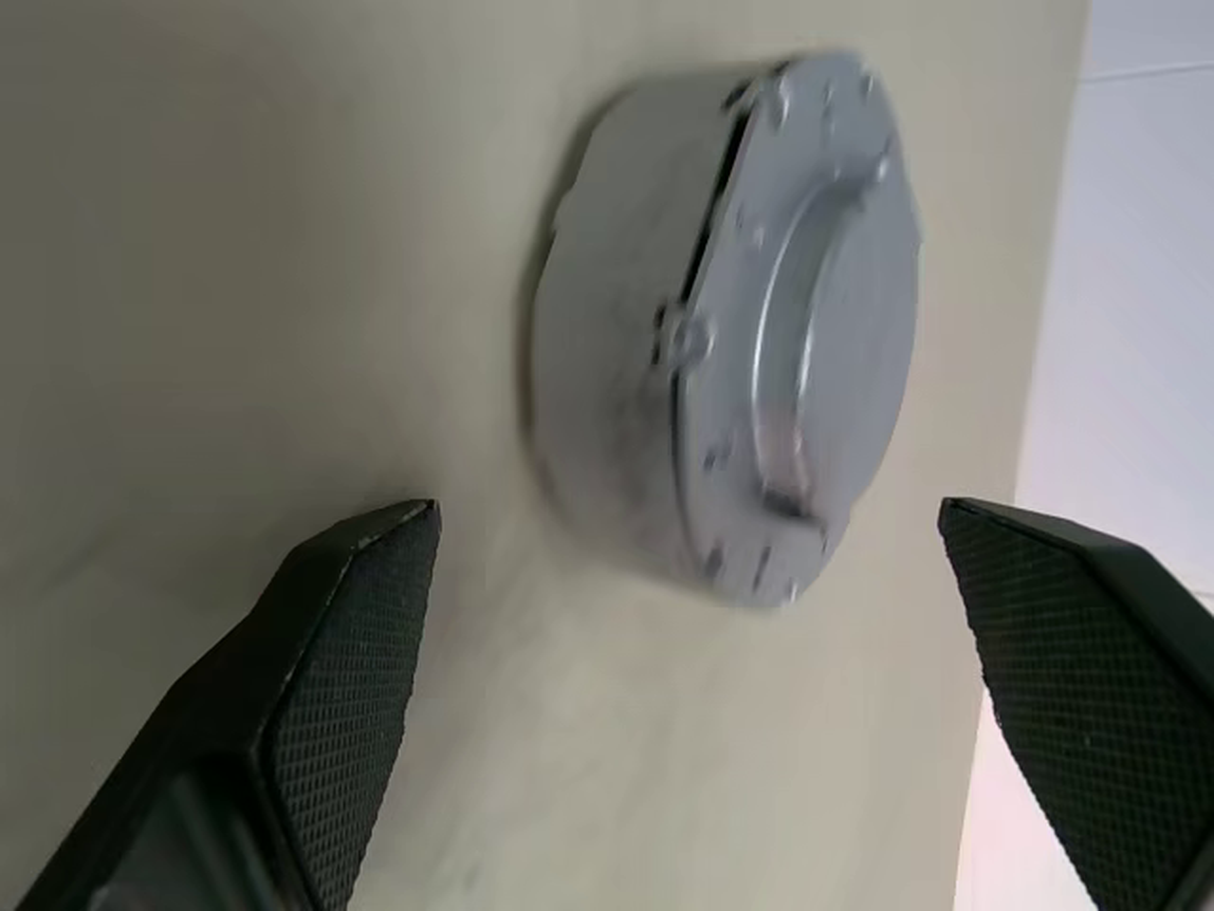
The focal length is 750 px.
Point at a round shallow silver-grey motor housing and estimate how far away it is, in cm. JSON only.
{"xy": [744, 194], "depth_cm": 9.2}
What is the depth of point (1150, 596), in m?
0.067
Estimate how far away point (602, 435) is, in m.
0.102
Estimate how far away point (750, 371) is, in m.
0.101
